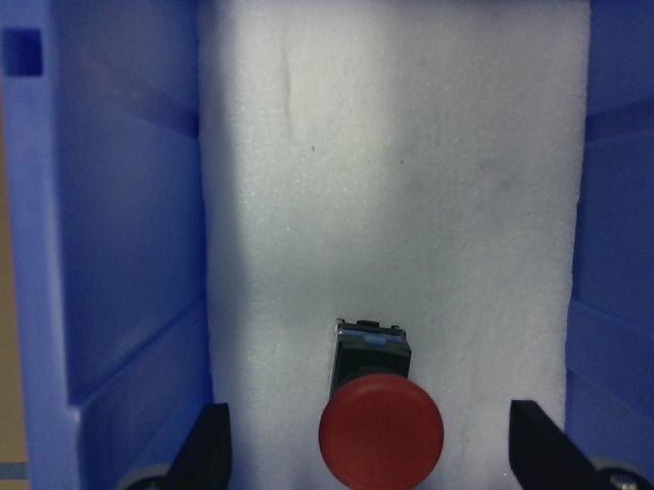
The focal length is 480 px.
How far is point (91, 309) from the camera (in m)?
0.137
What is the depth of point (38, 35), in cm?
11.7
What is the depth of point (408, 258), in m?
0.235
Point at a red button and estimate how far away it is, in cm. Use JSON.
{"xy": [380, 436], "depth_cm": 16.5}
